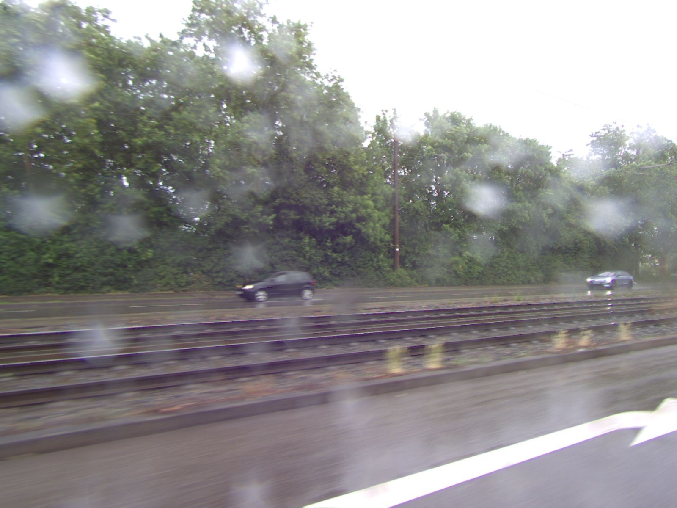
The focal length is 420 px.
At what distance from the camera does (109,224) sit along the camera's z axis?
73.8 ft

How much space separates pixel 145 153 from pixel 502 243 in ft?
101

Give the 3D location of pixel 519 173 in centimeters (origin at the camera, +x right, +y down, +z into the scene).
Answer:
(1747, -748, 4072)

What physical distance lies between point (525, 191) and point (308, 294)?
28.8 meters

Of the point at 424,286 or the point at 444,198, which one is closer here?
the point at 424,286

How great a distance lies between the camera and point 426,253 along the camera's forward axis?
3579 centimetres

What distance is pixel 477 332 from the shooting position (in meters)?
9.23

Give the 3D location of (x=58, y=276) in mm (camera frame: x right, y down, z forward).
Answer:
(-14260, 1115, 20837)

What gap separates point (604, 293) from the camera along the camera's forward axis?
68.1ft

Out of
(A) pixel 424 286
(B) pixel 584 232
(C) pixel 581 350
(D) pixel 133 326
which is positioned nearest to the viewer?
(C) pixel 581 350

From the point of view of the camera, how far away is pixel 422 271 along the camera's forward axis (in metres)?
34.9

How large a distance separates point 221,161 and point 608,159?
48.5m

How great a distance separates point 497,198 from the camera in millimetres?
40294

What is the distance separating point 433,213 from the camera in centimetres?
3748

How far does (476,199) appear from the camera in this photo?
3524 cm

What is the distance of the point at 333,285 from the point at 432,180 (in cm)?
2019

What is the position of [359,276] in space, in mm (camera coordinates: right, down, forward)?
(1566, 1604, 30615)

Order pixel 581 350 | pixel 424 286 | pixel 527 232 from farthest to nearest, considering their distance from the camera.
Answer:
pixel 527 232 > pixel 424 286 > pixel 581 350

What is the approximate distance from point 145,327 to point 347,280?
70.7 feet

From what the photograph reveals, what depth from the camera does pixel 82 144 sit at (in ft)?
68.8

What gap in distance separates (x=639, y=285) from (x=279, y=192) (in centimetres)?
2169

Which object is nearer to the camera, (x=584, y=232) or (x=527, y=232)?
(x=527, y=232)

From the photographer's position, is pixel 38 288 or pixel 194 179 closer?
pixel 38 288
